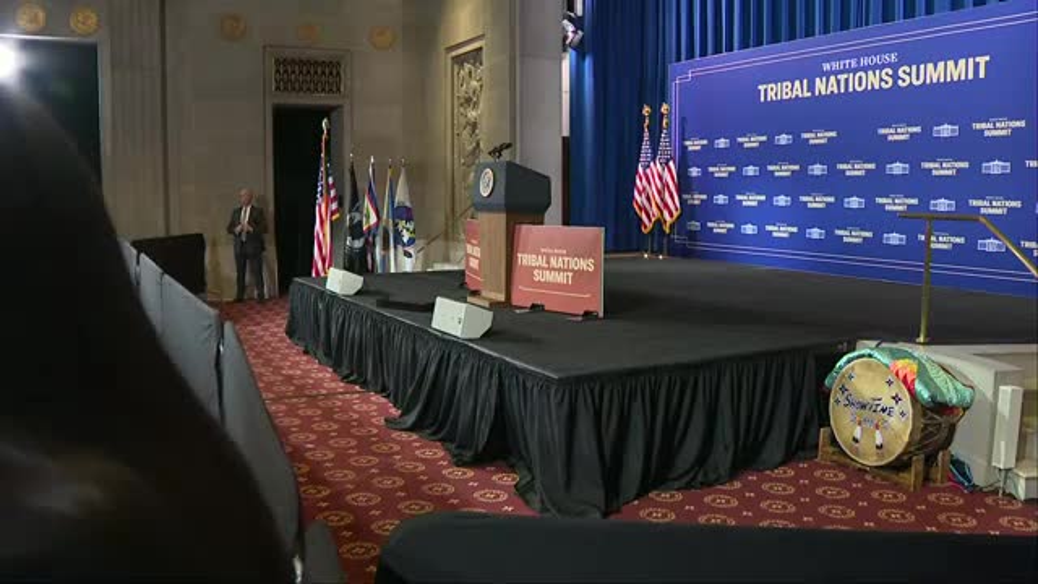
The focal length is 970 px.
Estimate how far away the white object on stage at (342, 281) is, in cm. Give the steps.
Edges: (326, 274), (362, 287)
Physical size: about 25.5 cm
Size in pixels = sqrt((362 - 326)^2 + (287 - 274)^2) = 38 px
Distance = focal length * physical size / size in pixels = 970 * 25.5 / 38 = 650.9 cm
